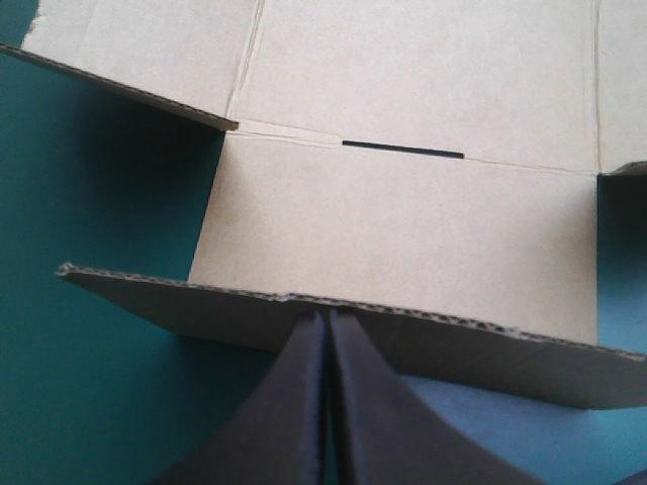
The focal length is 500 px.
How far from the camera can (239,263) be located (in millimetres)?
227

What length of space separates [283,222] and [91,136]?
0.362ft

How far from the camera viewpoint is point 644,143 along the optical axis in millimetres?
234

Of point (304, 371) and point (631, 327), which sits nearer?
point (304, 371)

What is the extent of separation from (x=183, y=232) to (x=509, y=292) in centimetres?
14.9

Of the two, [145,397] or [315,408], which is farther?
[145,397]

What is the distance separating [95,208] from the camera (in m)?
0.242

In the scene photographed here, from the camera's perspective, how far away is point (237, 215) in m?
0.235

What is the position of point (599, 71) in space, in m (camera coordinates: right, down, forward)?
(0.138, -0.072, 0.249)

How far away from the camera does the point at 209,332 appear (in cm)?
19.3

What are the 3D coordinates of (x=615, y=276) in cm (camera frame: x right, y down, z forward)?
(12.6, 2.5, 21.6)

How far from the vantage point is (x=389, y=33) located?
0.264 m

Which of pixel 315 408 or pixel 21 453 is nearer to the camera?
pixel 315 408

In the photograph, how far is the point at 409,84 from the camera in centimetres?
25.3

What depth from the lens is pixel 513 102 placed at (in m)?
0.246

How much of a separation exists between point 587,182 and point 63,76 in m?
0.268

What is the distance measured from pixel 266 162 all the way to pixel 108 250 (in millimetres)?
84

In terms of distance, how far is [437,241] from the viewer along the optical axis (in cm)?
22.5

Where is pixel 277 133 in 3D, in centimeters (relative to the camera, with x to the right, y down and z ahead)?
(-2.1, -4.2, 24.8)

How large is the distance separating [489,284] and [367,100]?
4.20 inches

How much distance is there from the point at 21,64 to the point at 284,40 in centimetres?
14.3
